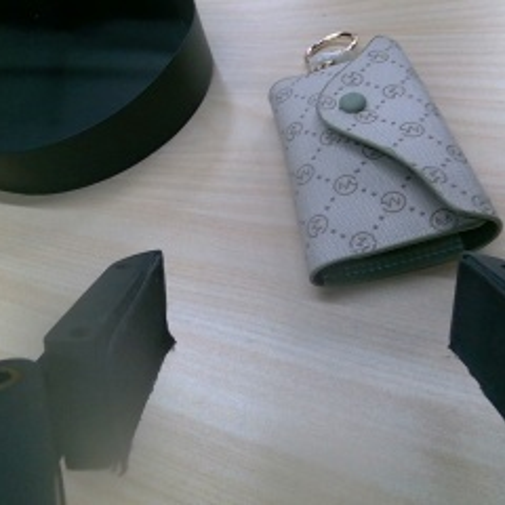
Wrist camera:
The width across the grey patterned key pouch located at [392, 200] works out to 5.9 cm.
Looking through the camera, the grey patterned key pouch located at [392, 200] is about 15.4 cm away.
